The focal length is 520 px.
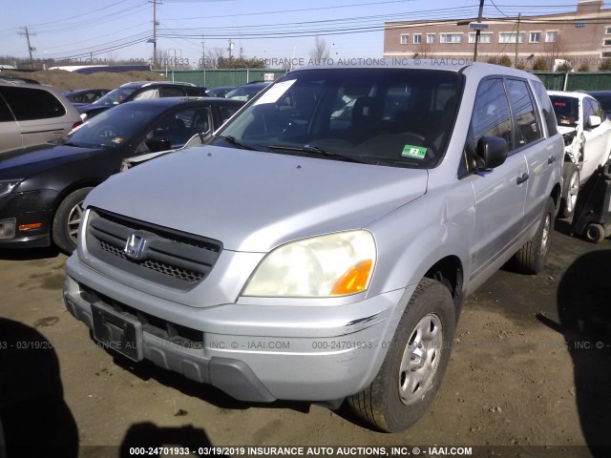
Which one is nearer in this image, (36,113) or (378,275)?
(378,275)

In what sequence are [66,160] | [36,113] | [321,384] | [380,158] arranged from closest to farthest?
[321,384] → [380,158] → [66,160] → [36,113]

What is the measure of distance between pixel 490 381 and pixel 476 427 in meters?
0.53

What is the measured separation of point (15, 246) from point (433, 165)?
3955 mm

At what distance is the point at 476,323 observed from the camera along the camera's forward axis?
4.15 metres

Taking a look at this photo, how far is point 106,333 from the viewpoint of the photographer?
2.66 m

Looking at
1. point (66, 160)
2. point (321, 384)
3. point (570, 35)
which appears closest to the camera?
point (321, 384)

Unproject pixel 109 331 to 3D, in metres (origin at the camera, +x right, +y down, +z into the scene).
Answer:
(-0.99, 0.52, 2.64)

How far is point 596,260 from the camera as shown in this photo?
575cm

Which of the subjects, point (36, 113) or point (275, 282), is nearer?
point (275, 282)

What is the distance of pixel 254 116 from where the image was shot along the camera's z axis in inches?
154

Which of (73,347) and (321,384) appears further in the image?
(73,347)

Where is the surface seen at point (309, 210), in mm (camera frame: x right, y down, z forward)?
(20, -86, 2418)

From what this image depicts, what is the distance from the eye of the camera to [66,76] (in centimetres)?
3694

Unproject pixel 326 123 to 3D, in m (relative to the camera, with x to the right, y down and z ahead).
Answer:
(0.15, -0.72, 3.57)

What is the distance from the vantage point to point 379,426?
270cm

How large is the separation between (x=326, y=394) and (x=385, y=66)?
2371 mm

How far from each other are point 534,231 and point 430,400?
2389mm

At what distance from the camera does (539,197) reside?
4566 millimetres

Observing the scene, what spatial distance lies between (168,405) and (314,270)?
4.61 feet

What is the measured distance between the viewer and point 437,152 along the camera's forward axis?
3074 millimetres

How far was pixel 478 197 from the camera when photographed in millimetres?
3205

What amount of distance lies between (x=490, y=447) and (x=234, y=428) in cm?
136
